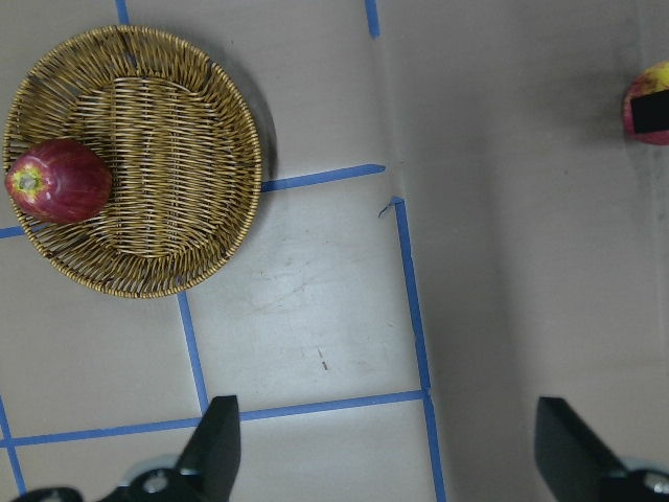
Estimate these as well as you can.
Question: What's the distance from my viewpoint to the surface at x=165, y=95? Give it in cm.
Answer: 47.6 centimeters

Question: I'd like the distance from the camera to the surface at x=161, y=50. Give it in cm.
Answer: 44.7 centimeters

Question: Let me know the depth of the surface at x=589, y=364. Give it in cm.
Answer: 48.6 centimeters

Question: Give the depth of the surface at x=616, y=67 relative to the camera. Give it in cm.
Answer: 44.7 centimeters

